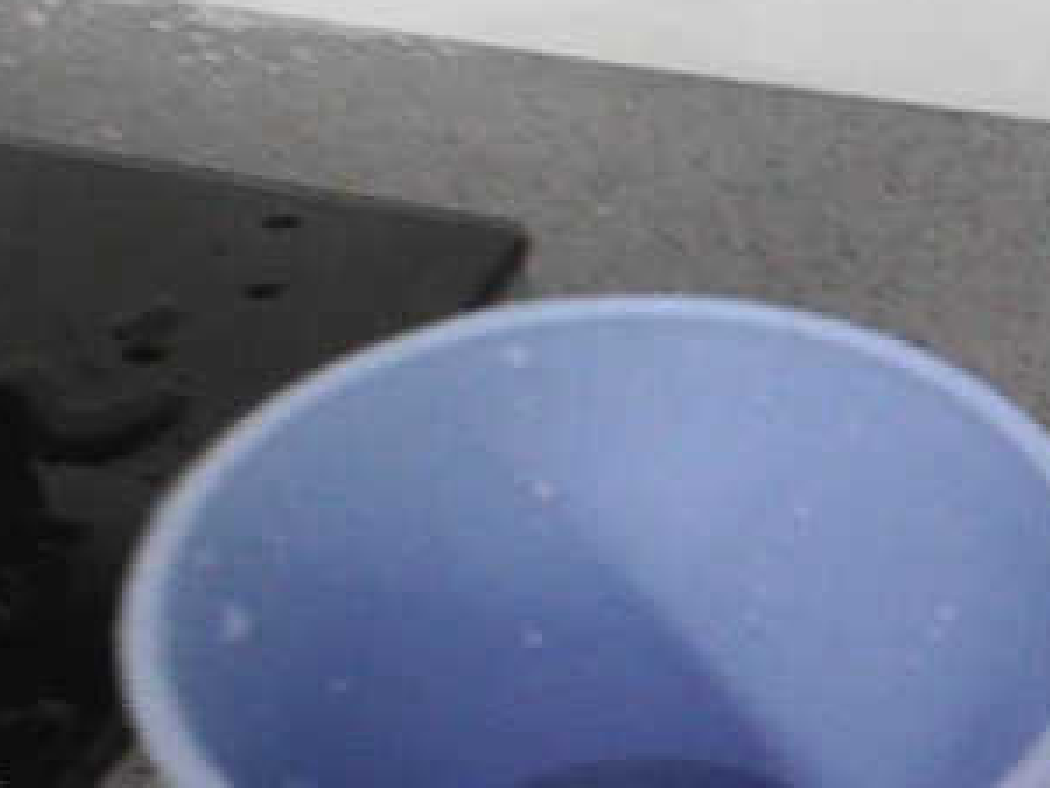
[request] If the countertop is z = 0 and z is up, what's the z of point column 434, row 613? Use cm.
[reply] Its height is 7.2 centimeters.
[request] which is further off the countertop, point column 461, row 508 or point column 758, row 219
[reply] Point column 461, row 508 is higher.
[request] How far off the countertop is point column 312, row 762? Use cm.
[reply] It's 7.0 centimeters up.
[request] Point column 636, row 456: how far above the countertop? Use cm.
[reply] It's 8.2 centimeters up.
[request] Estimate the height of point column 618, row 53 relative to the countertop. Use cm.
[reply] It's 0.0 centimeters up.
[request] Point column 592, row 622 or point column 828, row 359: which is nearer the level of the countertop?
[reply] Point column 592, row 622 is lower.
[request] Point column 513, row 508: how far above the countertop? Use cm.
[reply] Its height is 7.9 centimeters.
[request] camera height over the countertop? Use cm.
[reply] The camera is at 19.6 centimeters.
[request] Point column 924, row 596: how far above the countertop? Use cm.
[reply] It's 7.8 centimeters up.
